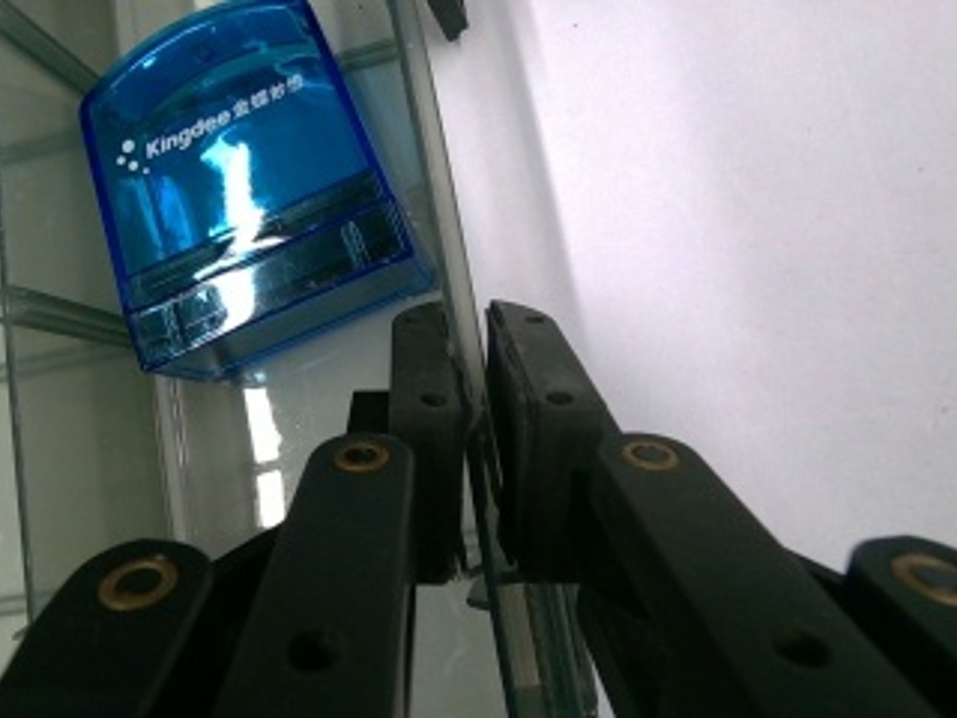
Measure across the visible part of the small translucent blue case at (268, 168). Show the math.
Actual size: about 4.8 cm
Edge pixels: (110, 237), (363, 128)
Size in pixels = sqrt((363 - 110)^2 + (237 - 128)^2) = 275 px
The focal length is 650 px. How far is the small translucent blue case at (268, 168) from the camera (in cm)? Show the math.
Depth = focal length * actual size / size in pixels = 650 * 4.8 / 275 = 11.3 cm
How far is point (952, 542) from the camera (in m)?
0.106
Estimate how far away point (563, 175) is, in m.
0.123
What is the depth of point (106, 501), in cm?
10.8
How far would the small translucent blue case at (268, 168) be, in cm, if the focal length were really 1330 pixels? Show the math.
Depth = focal length * actual size / size in pixels = 1330 * 4.8 / 275 = 23.2 cm
